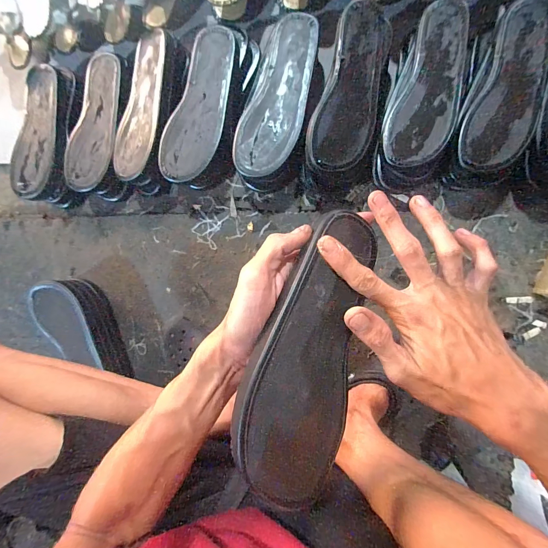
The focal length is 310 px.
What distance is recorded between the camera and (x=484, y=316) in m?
0.256

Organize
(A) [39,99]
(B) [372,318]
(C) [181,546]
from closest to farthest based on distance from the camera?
(B) [372,318], (C) [181,546], (A) [39,99]

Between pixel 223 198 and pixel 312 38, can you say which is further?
pixel 223 198

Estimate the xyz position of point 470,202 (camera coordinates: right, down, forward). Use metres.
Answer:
(0.322, -0.118, 0.508)

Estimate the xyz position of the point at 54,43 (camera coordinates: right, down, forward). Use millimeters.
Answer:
(-427, -448, 602)

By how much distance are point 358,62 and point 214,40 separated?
0.227m

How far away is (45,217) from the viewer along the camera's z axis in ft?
2.099

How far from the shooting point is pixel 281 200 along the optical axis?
0.550 m

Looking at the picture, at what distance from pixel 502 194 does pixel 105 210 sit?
721mm

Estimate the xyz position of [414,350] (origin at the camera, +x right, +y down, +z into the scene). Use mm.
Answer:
(113, 62, 248)

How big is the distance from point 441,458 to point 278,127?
59.7 centimetres

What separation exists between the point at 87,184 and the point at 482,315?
62.8 centimetres

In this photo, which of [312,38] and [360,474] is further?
[312,38]

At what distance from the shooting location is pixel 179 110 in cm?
49.4

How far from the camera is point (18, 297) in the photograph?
644mm

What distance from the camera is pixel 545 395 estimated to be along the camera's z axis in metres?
0.230

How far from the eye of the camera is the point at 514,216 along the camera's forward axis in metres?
0.509

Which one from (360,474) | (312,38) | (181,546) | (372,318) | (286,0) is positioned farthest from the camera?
(286,0)

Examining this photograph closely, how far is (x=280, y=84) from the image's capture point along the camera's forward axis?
1.528ft

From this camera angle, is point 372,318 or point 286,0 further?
point 286,0

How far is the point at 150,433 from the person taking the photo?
0.922 feet

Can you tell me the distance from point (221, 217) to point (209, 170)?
8.4cm

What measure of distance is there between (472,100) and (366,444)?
0.491 metres
